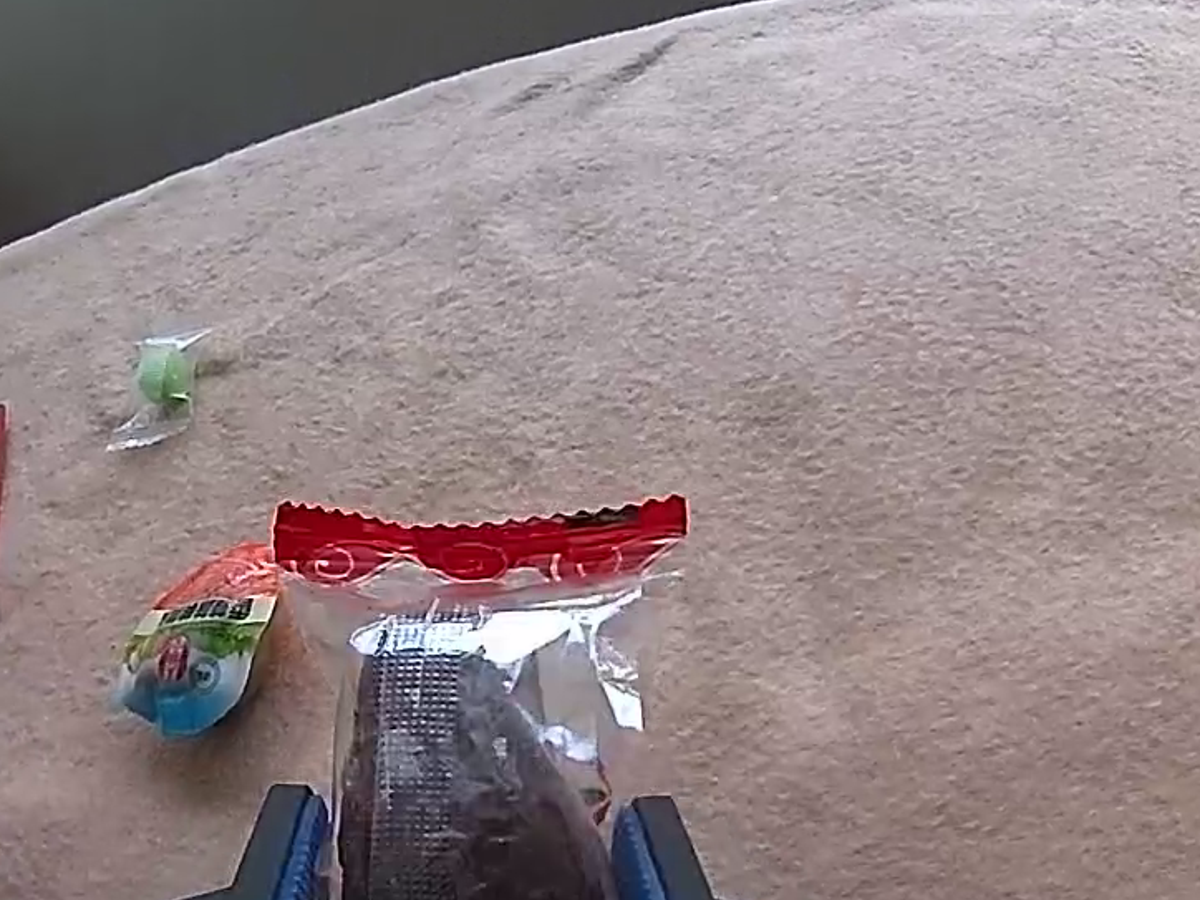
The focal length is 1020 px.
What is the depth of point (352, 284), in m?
0.273
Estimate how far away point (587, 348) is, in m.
0.229
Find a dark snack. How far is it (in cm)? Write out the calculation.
Position in the image: (474, 870)
Edge pixels: (338, 834), (597, 834)
Span in pixels = 597 - 338 = 259 px
Physical span ≈ 2.7 cm
Distance = focal length × physical span / span in pixels = 1020 × 2.7 / 259 = 10.6 cm
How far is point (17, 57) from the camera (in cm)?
73.7
